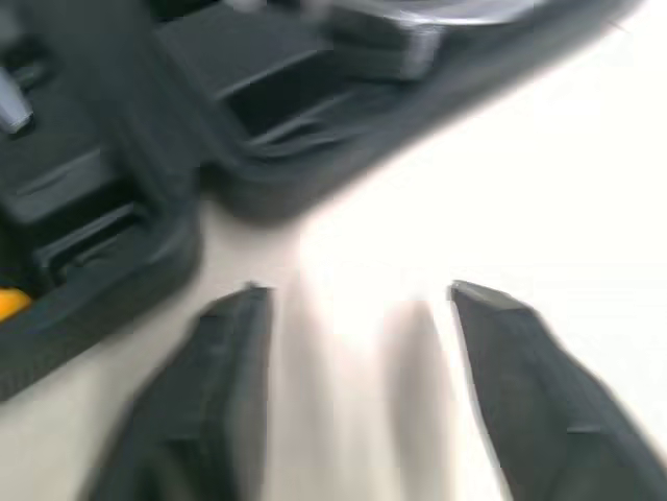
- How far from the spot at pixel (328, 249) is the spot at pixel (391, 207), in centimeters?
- approx 2.4 cm
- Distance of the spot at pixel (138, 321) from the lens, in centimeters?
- It's roughly 10.2 cm from the lens.
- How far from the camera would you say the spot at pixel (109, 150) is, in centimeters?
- Looks like 10.2 cm.
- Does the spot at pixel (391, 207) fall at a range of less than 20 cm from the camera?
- Yes.
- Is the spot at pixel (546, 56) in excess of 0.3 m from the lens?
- No.
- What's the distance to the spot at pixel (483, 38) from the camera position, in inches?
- It's roughly 4.7 in from the lens.
